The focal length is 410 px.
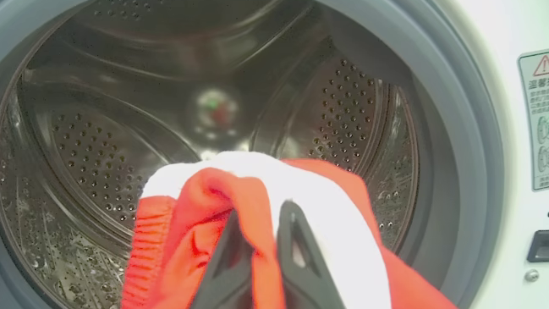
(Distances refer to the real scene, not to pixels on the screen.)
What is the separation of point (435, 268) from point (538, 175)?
0.276ft

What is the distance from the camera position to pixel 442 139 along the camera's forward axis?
233 millimetres

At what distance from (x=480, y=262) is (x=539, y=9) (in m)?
0.147

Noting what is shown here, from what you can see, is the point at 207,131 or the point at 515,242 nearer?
the point at 515,242

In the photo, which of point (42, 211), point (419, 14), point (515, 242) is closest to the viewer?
point (419, 14)

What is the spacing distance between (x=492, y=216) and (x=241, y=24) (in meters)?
0.369

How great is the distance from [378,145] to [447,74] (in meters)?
0.398

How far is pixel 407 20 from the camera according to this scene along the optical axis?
197mm

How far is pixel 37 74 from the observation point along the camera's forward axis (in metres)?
0.529

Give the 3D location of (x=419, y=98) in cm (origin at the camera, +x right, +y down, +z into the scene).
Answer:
(8.1, -3.0, 23.0)

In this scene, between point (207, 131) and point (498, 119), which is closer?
point (498, 119)

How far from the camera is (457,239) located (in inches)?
9.75

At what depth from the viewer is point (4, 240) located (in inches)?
11.31

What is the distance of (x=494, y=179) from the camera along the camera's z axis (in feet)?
0.776

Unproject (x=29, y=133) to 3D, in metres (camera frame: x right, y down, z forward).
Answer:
(-0.325, -0.028, 0.541)

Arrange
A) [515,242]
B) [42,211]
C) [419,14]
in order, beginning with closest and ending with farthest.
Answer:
[419,14], [515,242], [42,211]

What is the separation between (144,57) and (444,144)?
413 mm

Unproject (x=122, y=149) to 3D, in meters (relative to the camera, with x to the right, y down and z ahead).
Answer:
(-0.212, -0.006, 0.578)

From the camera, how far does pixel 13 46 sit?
18.2cm

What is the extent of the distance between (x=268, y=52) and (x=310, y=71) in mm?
61

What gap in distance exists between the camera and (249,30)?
0.512 metres

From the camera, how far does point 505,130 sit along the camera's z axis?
0.229m

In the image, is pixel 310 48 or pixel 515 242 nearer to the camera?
pixel 515 242
